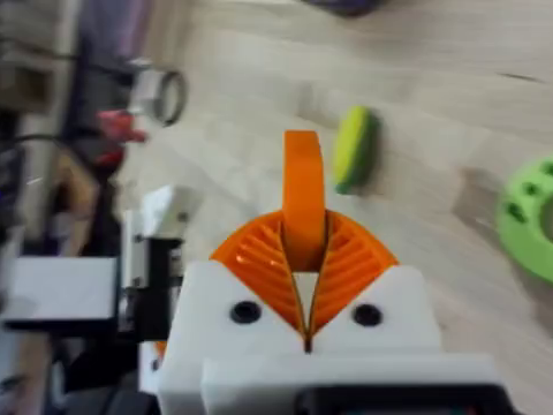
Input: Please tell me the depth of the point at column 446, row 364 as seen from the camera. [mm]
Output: 97mm
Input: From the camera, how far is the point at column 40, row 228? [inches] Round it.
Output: 74in
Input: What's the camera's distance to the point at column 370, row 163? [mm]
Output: 432mm
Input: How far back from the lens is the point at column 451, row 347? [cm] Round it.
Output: 35cm
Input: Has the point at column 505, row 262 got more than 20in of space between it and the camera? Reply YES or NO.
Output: NO
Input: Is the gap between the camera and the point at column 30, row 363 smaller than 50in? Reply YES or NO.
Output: NO
